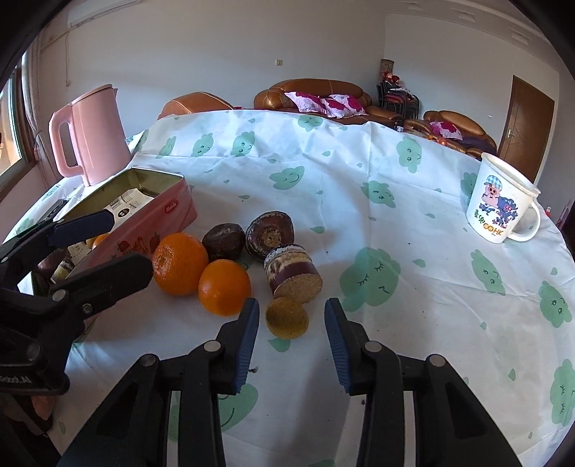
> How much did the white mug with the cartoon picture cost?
I can't tell the mug's price from the photo.
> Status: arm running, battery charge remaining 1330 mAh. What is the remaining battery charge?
The remaining battery charge is 1330 mAh.
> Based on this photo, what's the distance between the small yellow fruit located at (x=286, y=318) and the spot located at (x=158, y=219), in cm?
14.8cm.
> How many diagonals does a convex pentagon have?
A convex pentagon has five diagonals.
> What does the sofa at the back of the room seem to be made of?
The sofa seems to be covered in brown leather.
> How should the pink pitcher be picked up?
By its handle, keeping it upright.
